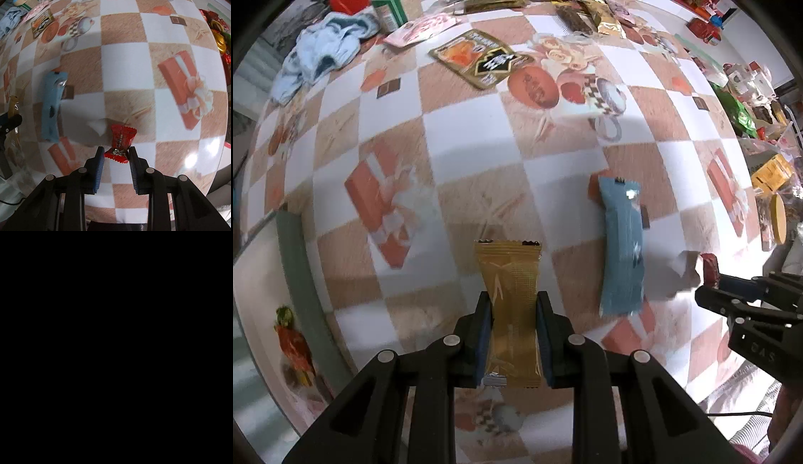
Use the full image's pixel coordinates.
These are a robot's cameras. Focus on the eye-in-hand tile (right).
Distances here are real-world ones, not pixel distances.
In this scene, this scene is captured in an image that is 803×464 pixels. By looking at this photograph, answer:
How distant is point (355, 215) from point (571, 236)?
0.553 feet

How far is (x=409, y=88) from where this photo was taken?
5.70 inches

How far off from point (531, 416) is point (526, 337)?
109 millimetres

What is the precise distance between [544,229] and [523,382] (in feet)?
0.321

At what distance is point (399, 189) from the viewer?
144mm

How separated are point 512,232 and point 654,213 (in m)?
0.119

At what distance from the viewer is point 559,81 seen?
0.151m

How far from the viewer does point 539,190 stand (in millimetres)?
149

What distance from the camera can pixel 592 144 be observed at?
5.95 inches

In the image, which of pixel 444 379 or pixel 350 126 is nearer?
pixel 444 379

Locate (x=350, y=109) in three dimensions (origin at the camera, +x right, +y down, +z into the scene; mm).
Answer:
(-161, -134, 142)

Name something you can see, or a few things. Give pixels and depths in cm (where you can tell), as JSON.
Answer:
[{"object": "yellow snack bar", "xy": [511, 282], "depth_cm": 11.1}, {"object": "checked tablecloth", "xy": [465, 135], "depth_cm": 14.7}, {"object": "green-rimmed white tray", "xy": [293, 268]}, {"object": "light blue snack bar", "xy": [623, 250], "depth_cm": 13.5}, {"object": "gold snack pouch", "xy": [483, 59], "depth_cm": 14.4}, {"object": "blue cloth", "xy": [325, 46]}]

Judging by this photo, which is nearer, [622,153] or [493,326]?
[493,326]

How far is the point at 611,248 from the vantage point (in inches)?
5.36

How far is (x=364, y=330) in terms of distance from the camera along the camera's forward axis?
0.141 meters

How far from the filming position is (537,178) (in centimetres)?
14.9

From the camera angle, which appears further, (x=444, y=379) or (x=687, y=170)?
(x=687, y=170)

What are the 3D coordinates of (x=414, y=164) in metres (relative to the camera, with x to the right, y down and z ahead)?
(-0.073, -0.059, 0.145)
